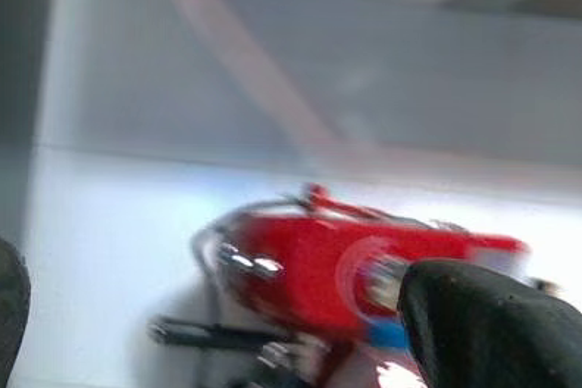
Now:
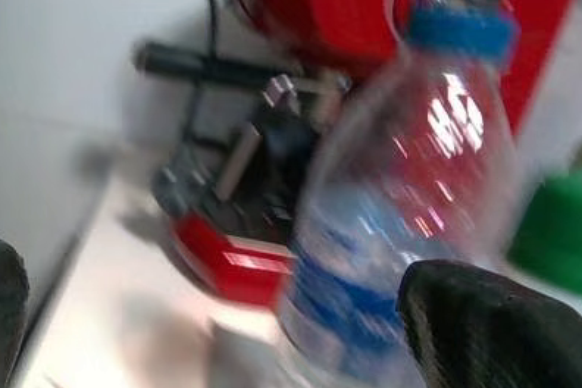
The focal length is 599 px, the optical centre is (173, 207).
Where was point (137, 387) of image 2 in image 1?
out of view
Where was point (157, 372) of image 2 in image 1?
out of view
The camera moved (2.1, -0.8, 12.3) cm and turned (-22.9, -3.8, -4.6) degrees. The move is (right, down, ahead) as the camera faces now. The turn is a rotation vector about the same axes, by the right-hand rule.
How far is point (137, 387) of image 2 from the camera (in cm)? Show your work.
Match in image 1: out of view, so can't triangulate
Estimated depth ≈ 32.7 cm
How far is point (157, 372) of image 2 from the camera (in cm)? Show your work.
Match in image 1: out of view, so can't triangulate
Estimated depth ≈ 34.2 cm
